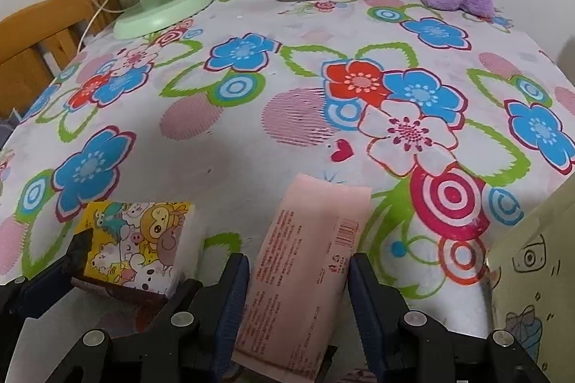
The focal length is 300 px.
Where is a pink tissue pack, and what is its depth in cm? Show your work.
Pixel: (303, 277)
Opposite edges: (254, 263), (343, 291)
Size in the image = sqrt((343 - 254)^2 + (291 - 263)^2) = 93 px
Actual size: about 3.8 cm
Depth = focal length * actual size / size in the image = 300 * 3.8 / 93 = 12.3 cm
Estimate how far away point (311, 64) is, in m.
0.251
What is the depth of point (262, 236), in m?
0.155
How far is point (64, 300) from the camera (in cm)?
13.4
